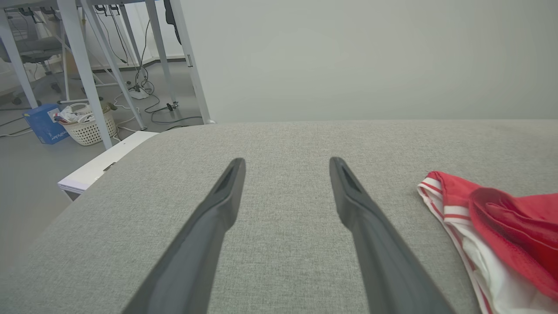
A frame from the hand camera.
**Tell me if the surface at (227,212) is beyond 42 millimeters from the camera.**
Yes.

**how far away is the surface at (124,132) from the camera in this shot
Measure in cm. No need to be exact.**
127 centimeters.

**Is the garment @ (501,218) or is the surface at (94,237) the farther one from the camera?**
The surface at (94,237).

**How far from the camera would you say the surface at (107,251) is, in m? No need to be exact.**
0.22 meters.

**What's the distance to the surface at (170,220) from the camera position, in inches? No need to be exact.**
10 inches.

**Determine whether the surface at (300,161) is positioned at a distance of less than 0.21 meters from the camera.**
No.

